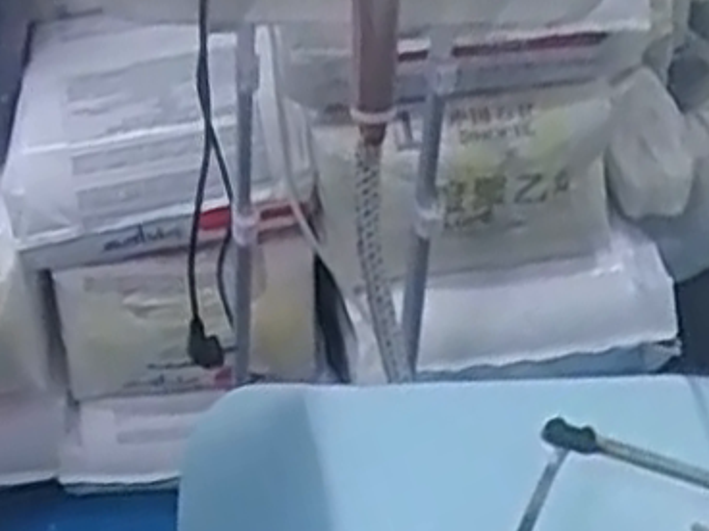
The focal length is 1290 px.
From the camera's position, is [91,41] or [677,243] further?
[677,243]

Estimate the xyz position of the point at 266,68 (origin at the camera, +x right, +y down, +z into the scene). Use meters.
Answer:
(-0.092, -0.206, 1.359)

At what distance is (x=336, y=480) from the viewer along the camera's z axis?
30.11 inches

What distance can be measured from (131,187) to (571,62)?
515mm

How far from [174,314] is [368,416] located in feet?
2.849

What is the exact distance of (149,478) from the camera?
1.700 m

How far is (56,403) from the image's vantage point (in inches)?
65.40

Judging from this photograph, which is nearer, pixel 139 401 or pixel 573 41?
pixel 573 41

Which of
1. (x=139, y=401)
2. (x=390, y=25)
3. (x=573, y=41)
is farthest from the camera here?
(x=139, y=401)

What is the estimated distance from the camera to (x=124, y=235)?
152.2cm

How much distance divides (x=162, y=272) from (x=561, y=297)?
0.484 meters

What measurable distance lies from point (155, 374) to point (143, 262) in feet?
0.551

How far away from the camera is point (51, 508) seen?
167.9cm

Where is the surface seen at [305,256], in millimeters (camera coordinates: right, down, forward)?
(-61, -10, 1591)

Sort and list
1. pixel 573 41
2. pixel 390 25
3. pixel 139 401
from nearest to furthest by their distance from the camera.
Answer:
1. pixel 390 25
2. pixel 573 41
3. pixel 139 401

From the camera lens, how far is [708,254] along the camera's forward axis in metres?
1.741

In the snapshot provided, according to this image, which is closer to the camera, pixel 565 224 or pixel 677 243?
pixel 565 224

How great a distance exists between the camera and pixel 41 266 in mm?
1542

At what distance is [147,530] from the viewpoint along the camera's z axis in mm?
1672

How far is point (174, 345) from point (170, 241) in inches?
6.54

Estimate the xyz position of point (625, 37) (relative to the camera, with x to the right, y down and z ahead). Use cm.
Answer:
(29.8, -25.3, 149.7)

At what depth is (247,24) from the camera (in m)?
1.156

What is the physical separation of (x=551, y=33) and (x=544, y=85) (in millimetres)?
112
